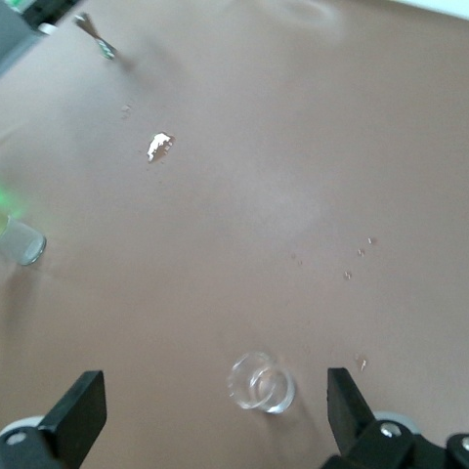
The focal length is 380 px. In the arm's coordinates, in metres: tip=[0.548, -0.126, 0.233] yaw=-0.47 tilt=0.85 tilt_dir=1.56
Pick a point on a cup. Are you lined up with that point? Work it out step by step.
Cup: at (261, 385)
Where the gripper would land if it went straight down: (353, 438)
Error right in the picture ≈ -0.089 m
Error up in the picture ≈ 0.058 m
Picture right, in the arm's axes = (cos(yaw), sin(yaw)) = (cos(-0.47), sin(-0.47)) = (0.892, -0.453)
Picture up, in the arm's axes = (-sin(yaw), cos(yaw)) = (0.453, 0.892)
Move = error right × picture right + error up × picture up = -0.089 × (0.892, -0.453) + 0.058 × (0.453, 0.892) = (-0.053, 0.092) m
New position = tip + move = (0.548, -0.126) + (-0.053, 0.092) = (0.495, -0.034) m
Distance to move = √((-0.053)² + 0.092²) = 0.106 m
Lined up (within 0.02 m)? 0.106 ≥ 0.02, so no
